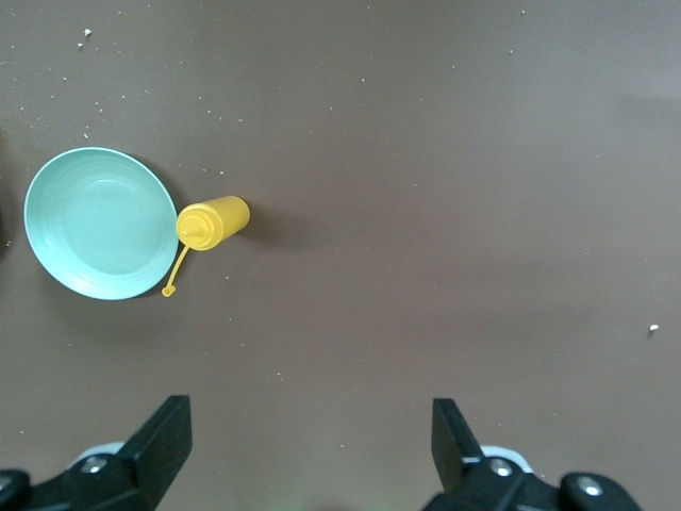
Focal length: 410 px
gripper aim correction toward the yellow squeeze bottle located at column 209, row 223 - left by 11.8 cm / up by 6.5 cm
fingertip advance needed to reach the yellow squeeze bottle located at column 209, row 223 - 24.9 cm
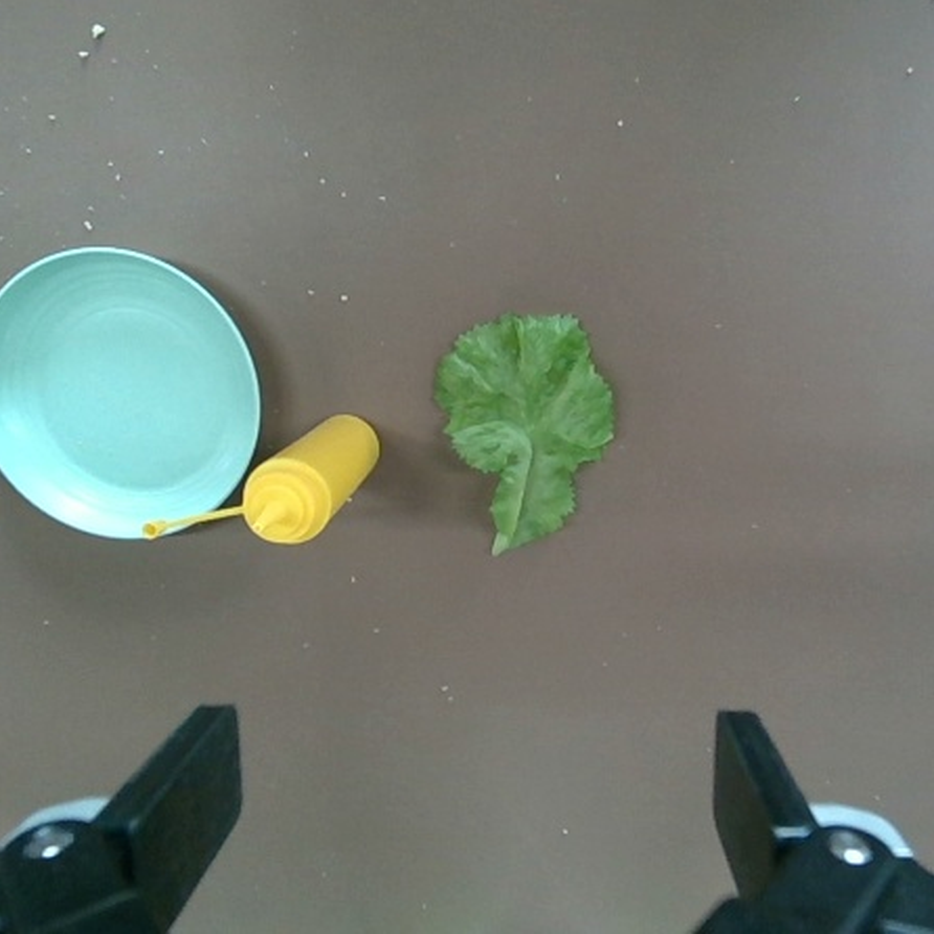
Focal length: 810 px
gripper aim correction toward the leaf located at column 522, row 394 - right by 0.3 cm / up by 4.2 cm
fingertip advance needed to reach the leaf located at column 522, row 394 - 39.1 cm
